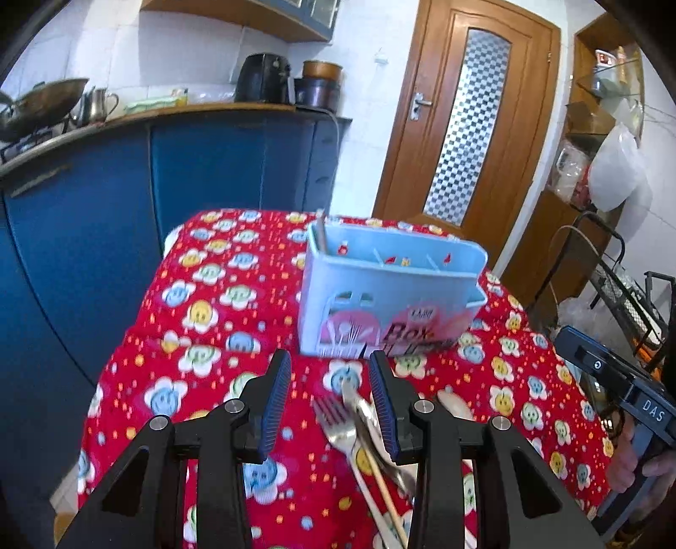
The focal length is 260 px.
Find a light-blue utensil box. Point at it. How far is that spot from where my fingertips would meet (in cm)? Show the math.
Where the fingertips would meet: at (331, 357), depth ≈ 13.1 cm
Light-blue utensil box: at (393, 290), depth ≈ 19.9 cm
Ahead = object depth - fingertip depth = 19.9 - 13.1 = 6.8 cm
Right of the fingertips ≈ 4.7 cm
Down from the fingertips ≈ -3.4 cm
Distance = sqrt(ahead^2 + right^2 + down^2) = sqrt(6.8^2 + 4.7^2 + (-3.4)^2) = 8.9 cm
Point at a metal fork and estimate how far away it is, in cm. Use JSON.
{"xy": [336, 424], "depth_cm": 18.2}
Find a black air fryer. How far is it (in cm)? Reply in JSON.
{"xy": [264, 75], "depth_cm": 82.8}
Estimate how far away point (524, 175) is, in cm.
107.9
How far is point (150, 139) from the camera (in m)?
0.416
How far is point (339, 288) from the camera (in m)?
0.195
